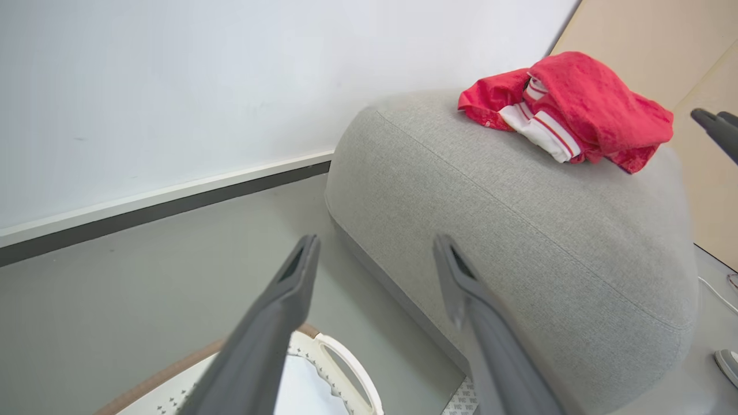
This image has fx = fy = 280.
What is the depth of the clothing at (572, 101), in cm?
34.6
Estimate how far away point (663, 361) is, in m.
0.282
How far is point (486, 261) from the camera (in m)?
0.352
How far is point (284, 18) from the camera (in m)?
0.488
